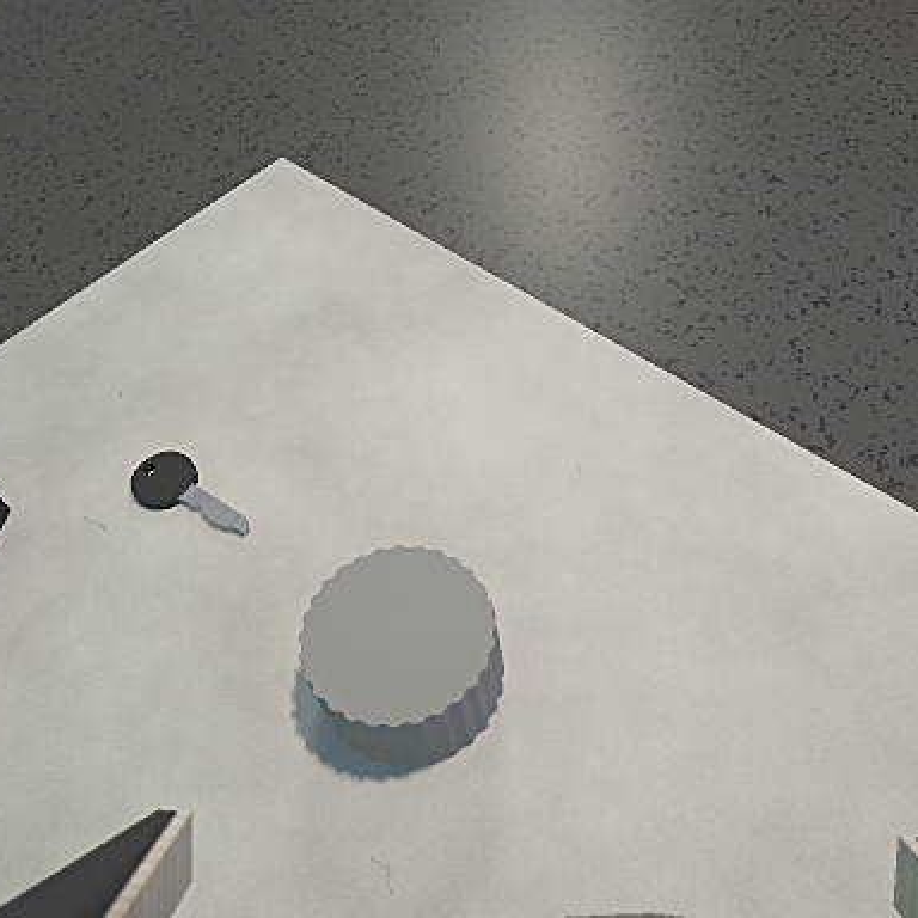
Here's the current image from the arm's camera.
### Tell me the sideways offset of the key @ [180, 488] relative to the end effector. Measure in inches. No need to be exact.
I'd say 4 inches left.

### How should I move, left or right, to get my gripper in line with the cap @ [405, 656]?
Confirmed: left.

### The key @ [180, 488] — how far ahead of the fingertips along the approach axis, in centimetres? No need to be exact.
The key @ [180, 488]: 15 centimetres.

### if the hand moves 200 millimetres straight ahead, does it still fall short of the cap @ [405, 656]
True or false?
false

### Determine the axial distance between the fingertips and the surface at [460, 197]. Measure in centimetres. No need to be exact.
The surface at [460, 197] is 24 centimetres ahead.

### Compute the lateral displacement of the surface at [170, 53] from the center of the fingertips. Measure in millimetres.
Approximately 150 millimetres left.

